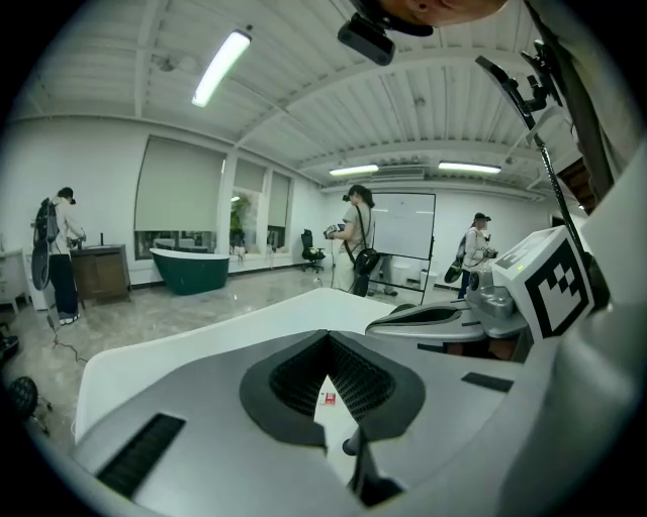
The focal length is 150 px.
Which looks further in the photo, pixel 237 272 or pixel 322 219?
pixel 322 219

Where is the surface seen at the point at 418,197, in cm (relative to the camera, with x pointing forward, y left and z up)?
(179.8, -124.0, 79.1)

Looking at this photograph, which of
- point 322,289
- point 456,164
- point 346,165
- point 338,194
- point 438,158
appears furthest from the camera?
point 338,194

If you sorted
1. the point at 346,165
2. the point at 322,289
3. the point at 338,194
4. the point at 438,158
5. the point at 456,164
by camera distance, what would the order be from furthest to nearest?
the point at 338,194 → the point at 346,165 → the point at 438,158 → the point at 456,164 → the point at 322,289

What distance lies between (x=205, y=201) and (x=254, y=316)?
9.272 ft

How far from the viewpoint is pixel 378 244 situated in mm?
2168

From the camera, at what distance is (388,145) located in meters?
2.394

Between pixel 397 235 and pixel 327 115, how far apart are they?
84.04 inches

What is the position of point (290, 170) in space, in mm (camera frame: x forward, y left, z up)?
(3716, 928, 2302)

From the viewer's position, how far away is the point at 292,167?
3505 millimetres

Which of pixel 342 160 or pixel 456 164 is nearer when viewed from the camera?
pixel 456 164

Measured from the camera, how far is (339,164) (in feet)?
10.083

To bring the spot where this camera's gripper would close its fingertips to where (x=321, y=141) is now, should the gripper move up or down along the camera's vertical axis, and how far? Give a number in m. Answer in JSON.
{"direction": "up", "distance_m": 2.231}

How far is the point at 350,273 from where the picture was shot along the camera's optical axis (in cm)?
151.2

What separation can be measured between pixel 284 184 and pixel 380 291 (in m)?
3.535

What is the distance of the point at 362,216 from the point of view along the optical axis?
146.7 centimetres

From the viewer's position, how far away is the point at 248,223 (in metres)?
3.209

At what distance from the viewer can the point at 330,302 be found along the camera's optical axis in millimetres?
1113

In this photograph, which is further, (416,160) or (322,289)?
(416,160)

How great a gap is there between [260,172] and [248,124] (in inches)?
46.86

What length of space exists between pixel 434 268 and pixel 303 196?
4057mm

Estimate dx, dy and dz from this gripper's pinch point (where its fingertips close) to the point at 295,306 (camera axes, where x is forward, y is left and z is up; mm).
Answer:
(816, 195, -264)

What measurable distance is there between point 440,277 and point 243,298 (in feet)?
14.228

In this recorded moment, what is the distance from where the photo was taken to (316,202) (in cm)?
472.8

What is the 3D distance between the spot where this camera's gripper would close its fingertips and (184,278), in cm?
255.5

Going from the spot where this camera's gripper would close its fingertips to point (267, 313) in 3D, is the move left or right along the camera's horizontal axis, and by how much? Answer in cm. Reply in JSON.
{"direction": "left", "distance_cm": 32.0}

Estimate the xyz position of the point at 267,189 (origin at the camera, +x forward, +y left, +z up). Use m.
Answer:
(3.325, 1.372, 1.586)
